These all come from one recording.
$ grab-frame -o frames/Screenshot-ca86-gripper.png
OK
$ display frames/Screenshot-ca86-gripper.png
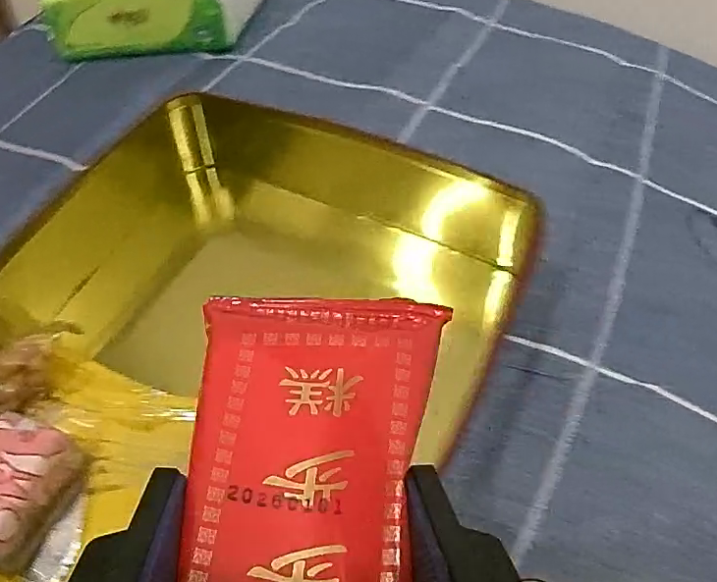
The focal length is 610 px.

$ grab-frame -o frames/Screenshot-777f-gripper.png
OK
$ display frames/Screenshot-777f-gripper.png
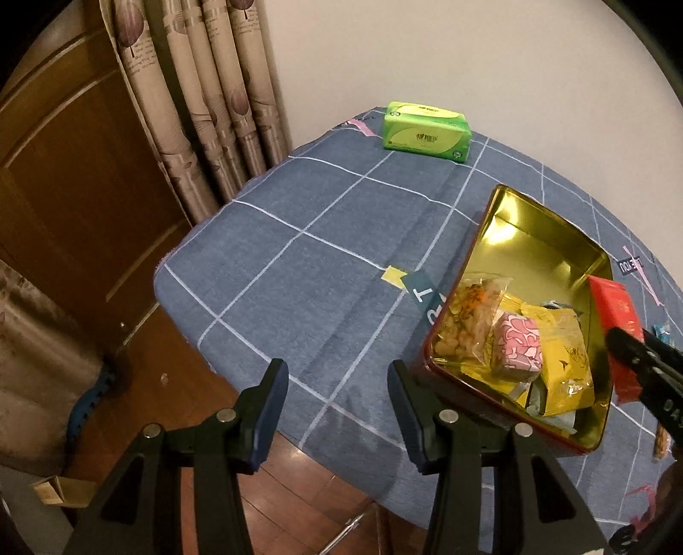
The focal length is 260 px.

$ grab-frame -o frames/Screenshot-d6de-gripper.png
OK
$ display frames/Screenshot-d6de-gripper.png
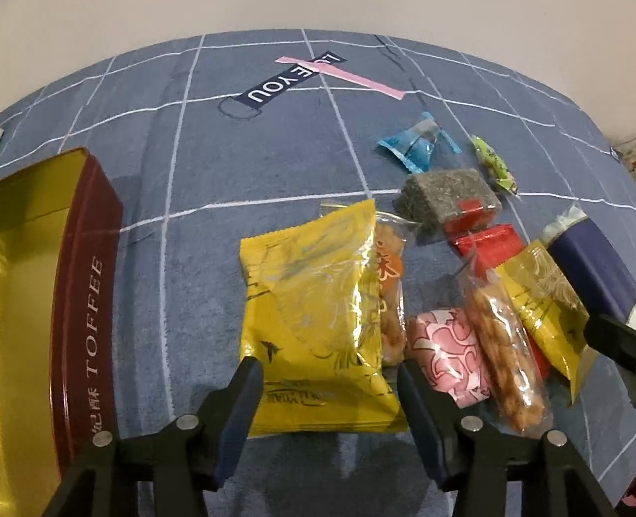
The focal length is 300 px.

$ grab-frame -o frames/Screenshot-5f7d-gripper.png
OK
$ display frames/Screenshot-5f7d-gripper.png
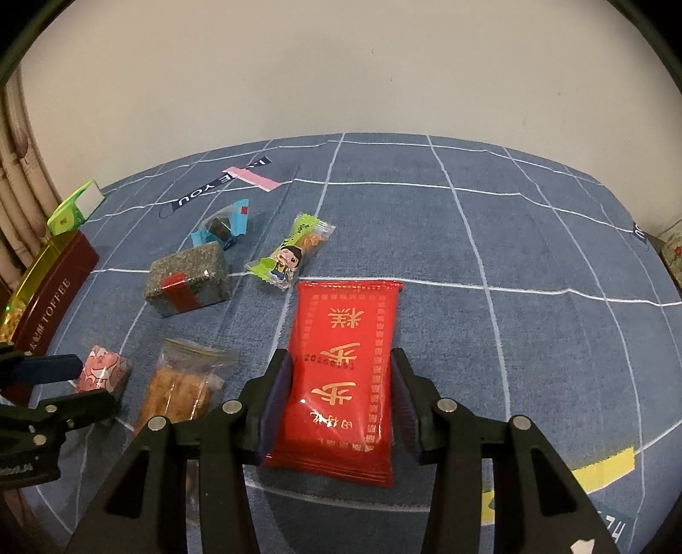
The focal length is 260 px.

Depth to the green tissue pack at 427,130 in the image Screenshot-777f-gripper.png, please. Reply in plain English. The green tissue pack at 427,130 in the image Screenshot-777f-gripper.png lies at roughly 312mm from the camera.
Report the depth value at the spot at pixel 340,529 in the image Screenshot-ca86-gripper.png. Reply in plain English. Judging by eye, the spot at pixel 340,529 in the image Screenshot-ca86-gripper.png is 103mm from the camera.
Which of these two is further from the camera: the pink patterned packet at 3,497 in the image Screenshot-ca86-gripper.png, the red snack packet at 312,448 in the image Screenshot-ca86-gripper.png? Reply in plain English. Comparing the red snack packet at 312,448 in the image Screenshot-ca86-gripper.png and the pink patterned packet at 3,497 in the image Screenshot-ca86-gripper.png, the more distant object is the pink patterned packet.
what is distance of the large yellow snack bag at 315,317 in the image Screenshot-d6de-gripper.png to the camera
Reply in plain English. The distance between the lens and the large yellow snack bag at 315,317 in the image Screenshot-d6de-gripper.png is 111mm.
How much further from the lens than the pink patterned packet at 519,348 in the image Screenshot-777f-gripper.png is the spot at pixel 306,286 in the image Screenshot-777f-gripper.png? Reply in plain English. Relative to the camera, the spot at pixel 306,286 in the image Screenshot-777f-gripper.png is deeper than the pink patterned packet at 519,348 in the image Screenshot-777f-gripper.png by 95mm.
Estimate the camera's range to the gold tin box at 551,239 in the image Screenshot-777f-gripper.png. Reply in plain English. The gold tin box at 551,239 in the image Screenshot-777f-gripper.png lies at roughly 235mm from the camera.
